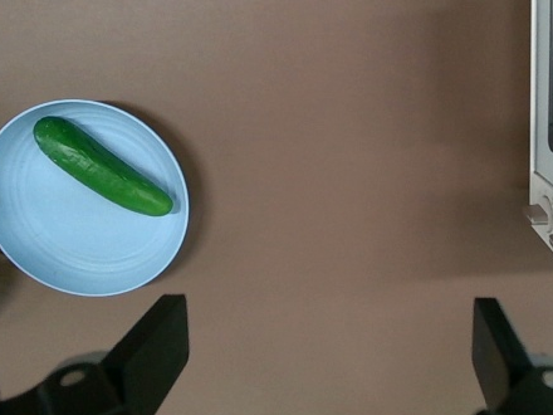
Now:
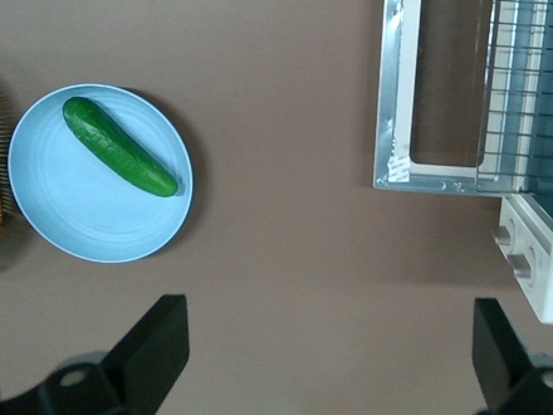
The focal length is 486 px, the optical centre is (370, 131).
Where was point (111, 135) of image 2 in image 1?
[91, 154]
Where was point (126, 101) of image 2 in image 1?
[104, 115]
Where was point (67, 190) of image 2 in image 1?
[50, 221]
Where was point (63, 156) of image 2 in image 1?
[41, 184]
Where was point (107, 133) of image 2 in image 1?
[86, 153]
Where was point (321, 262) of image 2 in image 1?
[338, 267]
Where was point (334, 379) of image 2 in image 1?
[367, 392]
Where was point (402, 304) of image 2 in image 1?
[432, 303]
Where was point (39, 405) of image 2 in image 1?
on the gripper
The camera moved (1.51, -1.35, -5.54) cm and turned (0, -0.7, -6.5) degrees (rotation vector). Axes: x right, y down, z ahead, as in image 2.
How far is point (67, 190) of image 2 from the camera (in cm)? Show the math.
Match in image 1: (50, 221)
Lens distortion: small
Corrected for the turn = (50, 221) rotated by (0, 0.7, 6.5) degrees = (50, 184)
Shift in x = 50 - 67 = -17 px
Pixels from centre = 50 - 370 = -320 px
Depth = (focal length * move right - pixels from centre * move ahead) / shift = (486 * 1.51 - (-320) * (-5.54)) / (-17) = (733.86 - 1772.8) / (-17) = -1038.94 / (-17) = 61.1 cm
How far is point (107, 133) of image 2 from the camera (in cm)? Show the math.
Match in image 1: (86, 153)
Lens distortion: small
Corrected for the turn = (86, 153) rotated by (0, 0.7, 6.5) degrees = (93, 121)
Shift in x = 93 - 107 = -14 px
Pixels from centre = 93 - 370 = -277 px
Depth = (focal length * move right - pixels from centre * move ahead) / shift = (486 * 1.51 - (-277) * (-5.54)) / (-14) = (733.86 - 1534.58) / (-14) = -800.72 / (-14) = 57.2 cm
